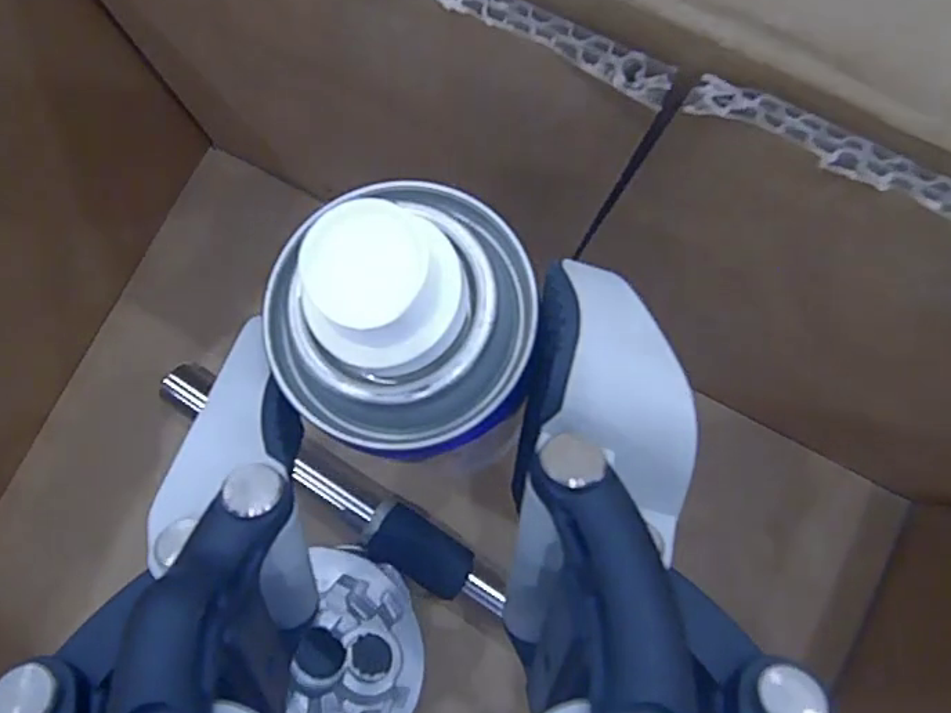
how wide would u say the metal can @ x=401, y=306 is
Answer in cm. No need to be exact.
=> Looks like 4 cm.
distance camera the metal can @ x=401, y=306
Answer in cm. No need to be exact.
=> 9 cm from the camera.
